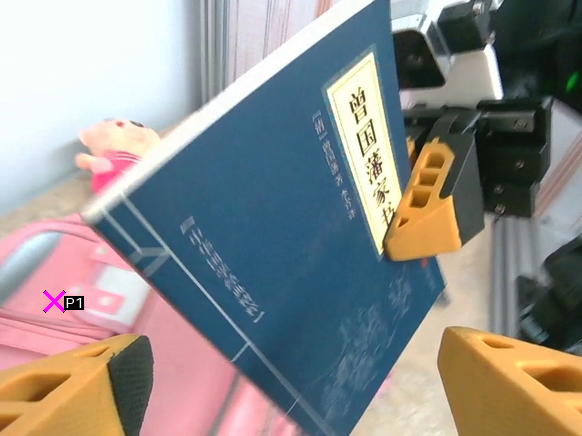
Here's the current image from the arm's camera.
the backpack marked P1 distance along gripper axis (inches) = 8.8
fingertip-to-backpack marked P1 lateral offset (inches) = left 9.9
